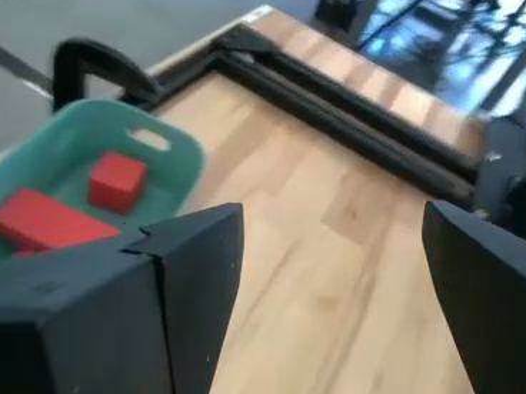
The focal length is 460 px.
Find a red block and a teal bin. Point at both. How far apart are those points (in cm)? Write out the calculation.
Red block: pixel (119, 172), depth ≈ 32.9 cm
Teal bin: pixel (93, 129), depth ≈ 33.7 cm
Gap across the image ≈ 3.8 cm
Depth gap = 33.7 - 32.9 = 0.8 cm
Total distance = sqrt(gap across the image^2 + depth gap^2) = sqrt(3.8^2 + 0.8^2) = 3.9 cm
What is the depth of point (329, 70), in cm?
58.0
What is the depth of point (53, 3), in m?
1.923
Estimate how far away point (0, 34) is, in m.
1.684
